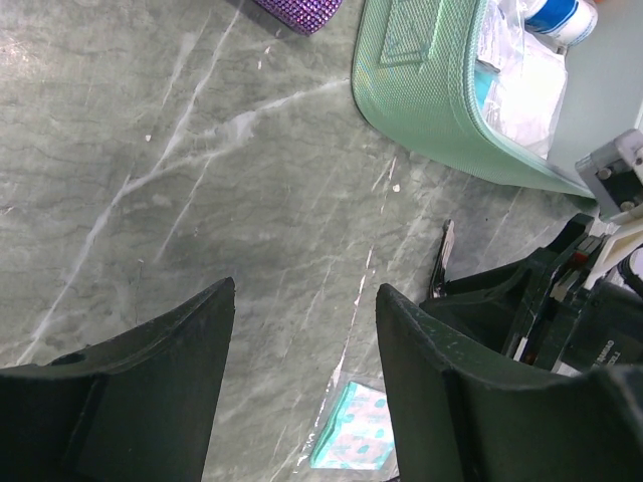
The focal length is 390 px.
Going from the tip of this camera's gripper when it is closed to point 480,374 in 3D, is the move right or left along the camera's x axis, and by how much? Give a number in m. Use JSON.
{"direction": "right", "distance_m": 0.034}

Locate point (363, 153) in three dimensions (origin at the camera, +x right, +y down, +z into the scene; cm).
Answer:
(2.7, -5.8, 25.1)

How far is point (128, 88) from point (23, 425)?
0.512ft

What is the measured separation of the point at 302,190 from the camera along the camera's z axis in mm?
232

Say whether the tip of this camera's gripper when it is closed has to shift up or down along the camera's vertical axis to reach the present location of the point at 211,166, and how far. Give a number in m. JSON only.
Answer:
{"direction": "up", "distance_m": 0.057}

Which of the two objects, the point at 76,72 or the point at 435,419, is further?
the point at 76,72

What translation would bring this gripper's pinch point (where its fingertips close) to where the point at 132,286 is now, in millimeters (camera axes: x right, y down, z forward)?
(-85, 3, 39)

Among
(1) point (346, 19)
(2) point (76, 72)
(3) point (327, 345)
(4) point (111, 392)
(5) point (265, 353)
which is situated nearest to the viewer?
(4) point (111, 392)

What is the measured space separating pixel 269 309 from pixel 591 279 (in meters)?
0.178

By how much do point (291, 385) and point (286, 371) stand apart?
13 mm

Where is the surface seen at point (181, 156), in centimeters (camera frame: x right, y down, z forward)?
(-6.6, -4.2, 18.8)

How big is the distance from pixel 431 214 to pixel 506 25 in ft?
0.440

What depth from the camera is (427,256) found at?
31.5 centimetres

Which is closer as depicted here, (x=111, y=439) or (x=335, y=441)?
(x=111, y=439)

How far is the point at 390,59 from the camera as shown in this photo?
7.99 inches

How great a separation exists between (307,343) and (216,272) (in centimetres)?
8.6

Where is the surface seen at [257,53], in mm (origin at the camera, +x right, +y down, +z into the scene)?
(-32, -96, 197)

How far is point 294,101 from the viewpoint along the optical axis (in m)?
0.216

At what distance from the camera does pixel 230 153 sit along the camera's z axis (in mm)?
202

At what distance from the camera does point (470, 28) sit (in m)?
0.167

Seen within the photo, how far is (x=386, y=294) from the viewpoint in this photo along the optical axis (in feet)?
0.438

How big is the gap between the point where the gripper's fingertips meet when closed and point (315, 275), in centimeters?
10.4

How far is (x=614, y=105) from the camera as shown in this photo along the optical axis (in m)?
0.308

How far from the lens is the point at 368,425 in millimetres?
311

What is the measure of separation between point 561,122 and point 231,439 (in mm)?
360

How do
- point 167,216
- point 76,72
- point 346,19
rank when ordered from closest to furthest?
point 76,72
point 167,216
point 346,19
